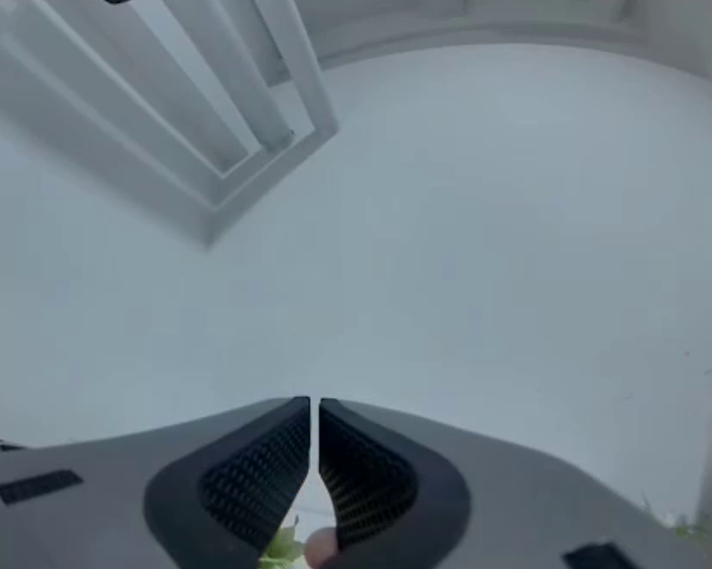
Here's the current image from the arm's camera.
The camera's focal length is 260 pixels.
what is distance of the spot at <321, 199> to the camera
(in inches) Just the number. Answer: 33.4
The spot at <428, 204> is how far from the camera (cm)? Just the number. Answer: 76.2
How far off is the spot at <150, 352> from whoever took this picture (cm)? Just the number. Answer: 60.6
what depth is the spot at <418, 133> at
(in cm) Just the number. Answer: 84.6
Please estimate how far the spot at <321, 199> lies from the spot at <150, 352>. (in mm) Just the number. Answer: 725
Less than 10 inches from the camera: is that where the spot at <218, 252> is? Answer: No.
